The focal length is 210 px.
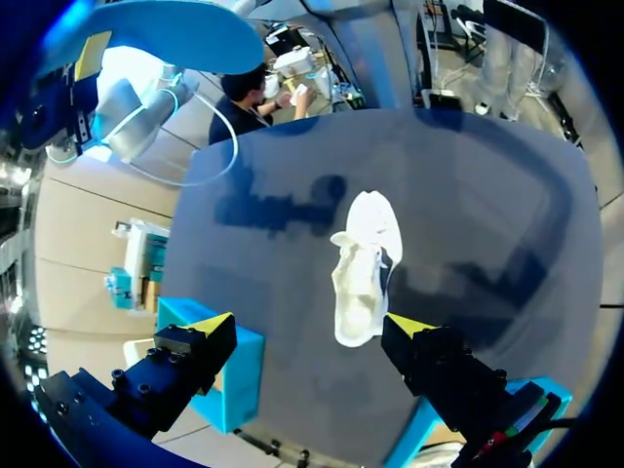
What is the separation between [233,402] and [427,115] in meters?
0.872

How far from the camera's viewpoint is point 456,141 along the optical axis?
35.6 centimetres

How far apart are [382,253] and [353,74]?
77.4 cm

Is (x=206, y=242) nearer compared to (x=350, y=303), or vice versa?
(x=350, y=303)

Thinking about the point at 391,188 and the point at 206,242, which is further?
the point at 206,242

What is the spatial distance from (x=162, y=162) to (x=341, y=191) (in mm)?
2022

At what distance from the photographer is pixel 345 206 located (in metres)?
0.455

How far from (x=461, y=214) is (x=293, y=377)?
53.1cm

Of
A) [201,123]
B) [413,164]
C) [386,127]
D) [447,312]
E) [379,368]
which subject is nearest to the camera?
[447,312]

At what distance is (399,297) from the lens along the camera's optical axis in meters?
0.366

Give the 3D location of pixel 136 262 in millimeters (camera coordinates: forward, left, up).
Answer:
(1224, 1397, -191)

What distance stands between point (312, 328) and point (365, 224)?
0.838 ft

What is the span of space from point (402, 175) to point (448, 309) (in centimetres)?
29.7

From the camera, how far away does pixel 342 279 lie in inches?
12.70

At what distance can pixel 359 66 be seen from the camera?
57.1 cm

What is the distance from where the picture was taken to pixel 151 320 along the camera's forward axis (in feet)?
6.165

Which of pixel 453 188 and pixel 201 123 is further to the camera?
pixel 201 123

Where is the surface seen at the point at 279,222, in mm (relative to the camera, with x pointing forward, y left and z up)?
(528, 79, 42)

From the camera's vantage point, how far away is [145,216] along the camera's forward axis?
161.0 centimetres

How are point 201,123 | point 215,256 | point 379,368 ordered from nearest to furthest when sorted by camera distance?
point 379,368 < point 215,256 < point 201,123

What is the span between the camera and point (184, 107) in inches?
59.75

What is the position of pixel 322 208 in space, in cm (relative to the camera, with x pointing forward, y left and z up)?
(48.0, -2.9, 7.3)

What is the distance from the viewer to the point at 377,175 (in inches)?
17.08
